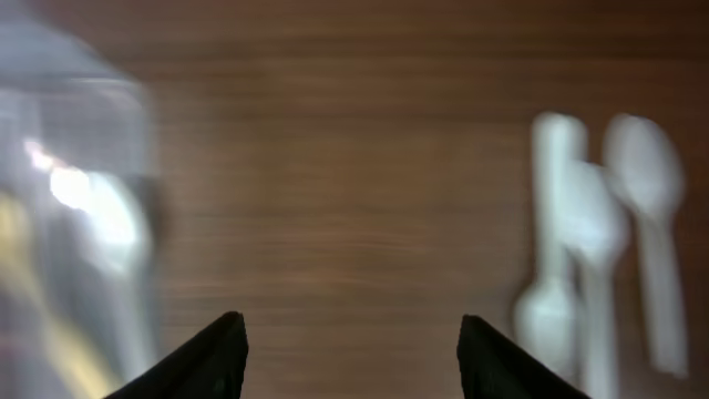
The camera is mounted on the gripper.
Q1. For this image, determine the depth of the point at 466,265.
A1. The camera is 23.3 cm from the point at 466,265.

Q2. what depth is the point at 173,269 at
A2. It's about 22.9 cm away.

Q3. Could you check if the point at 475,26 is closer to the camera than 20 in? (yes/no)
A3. yes

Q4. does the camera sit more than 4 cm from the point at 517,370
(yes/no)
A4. yes

